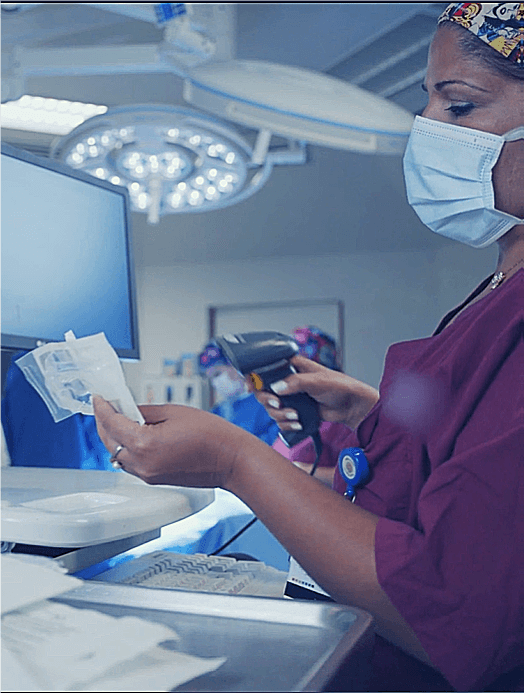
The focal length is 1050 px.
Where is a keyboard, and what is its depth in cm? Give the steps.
Pixel: (199, 575)
Endpoints: (97, 575), (285, 579)
Size in the image = sqrt((285 - 97)^2 + (579 - 575)^2) = 188 px
Actual size ≈ 29.0 cm
Depth = focal length * actual size / size in the image = 1050 * 29.0 / 188 = 162.0 cm
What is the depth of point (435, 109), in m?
1.66
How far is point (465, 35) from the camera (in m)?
1.59
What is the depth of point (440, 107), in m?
1.65
